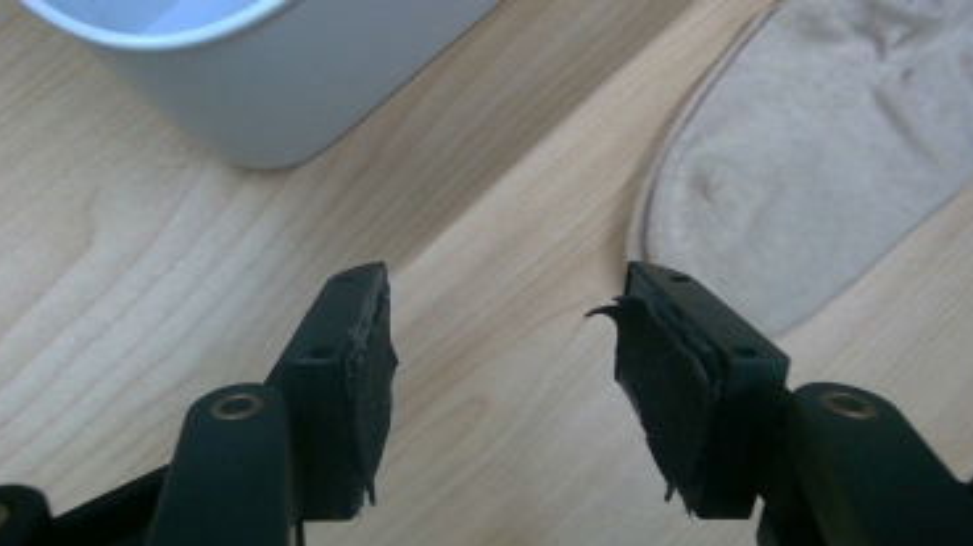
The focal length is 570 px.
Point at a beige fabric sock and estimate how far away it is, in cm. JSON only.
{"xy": [850, 112], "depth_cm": 19.7}
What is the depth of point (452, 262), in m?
0.185
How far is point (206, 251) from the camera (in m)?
0.181
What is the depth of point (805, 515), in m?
0.068
